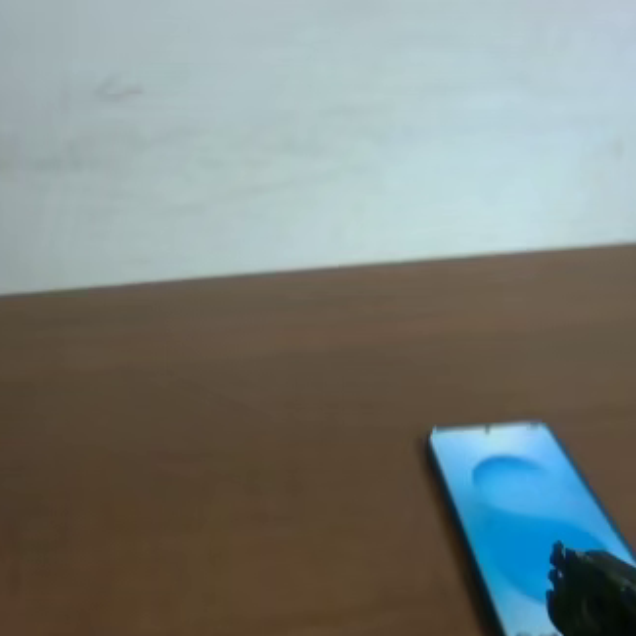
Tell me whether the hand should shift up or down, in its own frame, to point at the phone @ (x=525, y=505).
down
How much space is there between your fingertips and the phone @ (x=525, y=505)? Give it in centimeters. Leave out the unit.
27.6
